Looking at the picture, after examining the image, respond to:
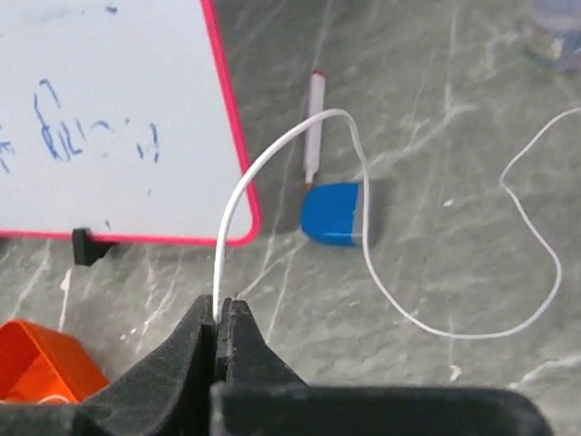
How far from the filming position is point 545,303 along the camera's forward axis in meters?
0.344

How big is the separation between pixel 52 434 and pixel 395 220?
15.02 inches

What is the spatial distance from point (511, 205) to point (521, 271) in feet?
0.152

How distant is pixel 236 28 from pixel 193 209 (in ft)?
0.762

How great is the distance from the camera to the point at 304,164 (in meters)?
0.449

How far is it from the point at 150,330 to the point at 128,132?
0.159m

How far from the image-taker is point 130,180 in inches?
16.06

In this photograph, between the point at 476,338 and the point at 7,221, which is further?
the point at 7,221

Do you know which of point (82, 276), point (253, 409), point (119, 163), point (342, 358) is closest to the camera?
point (253, 409)

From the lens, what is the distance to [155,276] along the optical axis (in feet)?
1.499

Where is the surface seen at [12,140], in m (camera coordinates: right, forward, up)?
(-0.230, 0.440, 0.064)

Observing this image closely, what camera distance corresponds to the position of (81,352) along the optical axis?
43.9 centimetres

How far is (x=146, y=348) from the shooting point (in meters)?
0.431

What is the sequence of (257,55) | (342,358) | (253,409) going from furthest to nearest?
(257,55), (342,358), (253,409)

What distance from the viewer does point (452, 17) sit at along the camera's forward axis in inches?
18.00

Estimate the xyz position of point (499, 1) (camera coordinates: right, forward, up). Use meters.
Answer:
(0.160, 0.447, 0.166)

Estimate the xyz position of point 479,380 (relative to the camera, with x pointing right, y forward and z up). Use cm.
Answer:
(11.3, 33.9, -9.8)

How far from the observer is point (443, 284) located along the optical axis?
37.1cm

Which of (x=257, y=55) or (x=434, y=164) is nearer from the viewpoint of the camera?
(x=434, y=164)

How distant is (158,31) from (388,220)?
0.201 metres

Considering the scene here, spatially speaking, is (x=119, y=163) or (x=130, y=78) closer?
(x=130, y=78)

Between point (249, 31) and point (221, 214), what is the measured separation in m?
0.230

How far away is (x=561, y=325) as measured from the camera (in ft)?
1.103
